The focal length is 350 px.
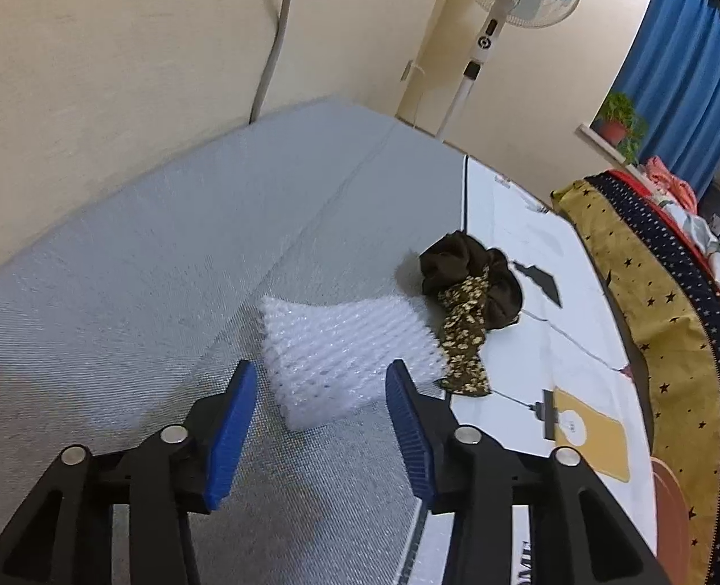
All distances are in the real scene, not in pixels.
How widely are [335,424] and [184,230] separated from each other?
0.14 metres

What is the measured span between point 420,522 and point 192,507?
4.32 inches

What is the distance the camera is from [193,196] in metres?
0.21

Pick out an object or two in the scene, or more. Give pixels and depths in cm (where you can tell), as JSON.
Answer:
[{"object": "table", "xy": [95, 308], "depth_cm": 13.2}, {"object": "white foam net", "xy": [349, 350]}, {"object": "dark floral scrunchie", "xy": [473, 301], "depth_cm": 21.2}]

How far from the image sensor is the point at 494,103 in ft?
4.07

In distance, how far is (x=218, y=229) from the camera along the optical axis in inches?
7.89

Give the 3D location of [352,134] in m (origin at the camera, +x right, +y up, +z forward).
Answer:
(-0.007, 0.191, 0.395)

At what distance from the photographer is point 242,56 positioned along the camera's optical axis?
0.23 m

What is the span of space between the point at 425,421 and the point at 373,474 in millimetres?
70

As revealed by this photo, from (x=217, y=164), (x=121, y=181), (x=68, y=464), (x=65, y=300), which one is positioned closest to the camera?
(x=68, y=464)

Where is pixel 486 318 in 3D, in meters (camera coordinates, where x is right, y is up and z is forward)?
(0.084, -0.017, 0.223)

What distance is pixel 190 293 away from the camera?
0.534ft

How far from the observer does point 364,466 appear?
0.464 feet

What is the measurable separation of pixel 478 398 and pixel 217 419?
0.515 feet

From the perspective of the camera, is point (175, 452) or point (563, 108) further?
point (563, 108)

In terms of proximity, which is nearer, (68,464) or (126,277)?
(68,464)

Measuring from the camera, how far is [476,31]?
1.07 metres

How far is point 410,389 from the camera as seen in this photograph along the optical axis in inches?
4.04
